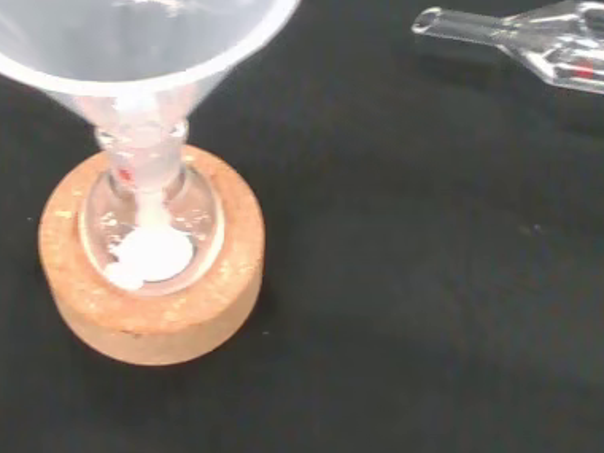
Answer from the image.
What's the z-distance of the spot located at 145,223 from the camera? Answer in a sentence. The depth is 323 millimeters.
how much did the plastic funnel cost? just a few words can't tell from the photo
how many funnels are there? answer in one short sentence there is one funnel.
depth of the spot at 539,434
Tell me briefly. Estimated at 348 millimeters.
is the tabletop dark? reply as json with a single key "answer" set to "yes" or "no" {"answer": "yes"}
